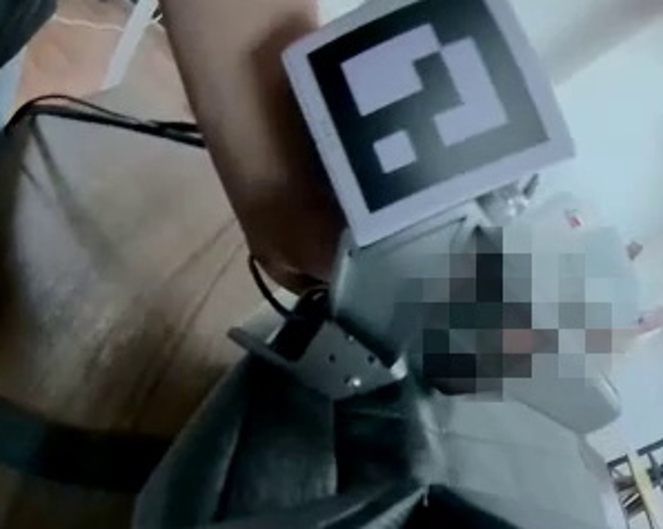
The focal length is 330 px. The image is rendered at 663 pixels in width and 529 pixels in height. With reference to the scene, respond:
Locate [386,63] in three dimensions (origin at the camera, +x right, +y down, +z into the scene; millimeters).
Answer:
(15, -67, 103)

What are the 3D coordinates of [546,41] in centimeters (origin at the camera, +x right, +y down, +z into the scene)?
(117.4, -140.7, 156.1)

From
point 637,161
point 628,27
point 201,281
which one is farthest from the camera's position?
point 637,161

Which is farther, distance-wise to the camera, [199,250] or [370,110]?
[199,250]

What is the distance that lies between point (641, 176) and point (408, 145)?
283.0cm

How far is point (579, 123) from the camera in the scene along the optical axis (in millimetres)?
1562

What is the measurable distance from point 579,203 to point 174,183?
2492 mm

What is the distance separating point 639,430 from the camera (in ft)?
10.380

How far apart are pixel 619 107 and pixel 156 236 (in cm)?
231.3

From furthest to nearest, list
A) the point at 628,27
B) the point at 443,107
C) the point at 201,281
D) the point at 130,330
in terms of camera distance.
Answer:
the point at 628,27, the point at 201,281, the point at 130,330, the point at 443,107

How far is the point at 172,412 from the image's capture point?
0.193 meters

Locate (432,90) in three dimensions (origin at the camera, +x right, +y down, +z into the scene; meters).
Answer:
(0.030, -0.057, 0.100)

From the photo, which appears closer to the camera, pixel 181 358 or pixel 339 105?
pixel 339 105

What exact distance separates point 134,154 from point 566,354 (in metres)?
0.372

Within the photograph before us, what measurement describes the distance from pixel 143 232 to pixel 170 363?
0.110 m

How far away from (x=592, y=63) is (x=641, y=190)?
1.149 meters

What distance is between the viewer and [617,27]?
1.343 meters

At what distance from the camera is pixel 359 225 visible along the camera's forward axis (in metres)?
0.114

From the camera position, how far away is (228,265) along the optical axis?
0.299m

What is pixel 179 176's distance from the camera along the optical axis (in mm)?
330

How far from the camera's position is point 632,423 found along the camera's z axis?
3.123 metres

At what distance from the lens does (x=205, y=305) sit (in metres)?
0.259

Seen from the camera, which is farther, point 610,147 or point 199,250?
point 610,147
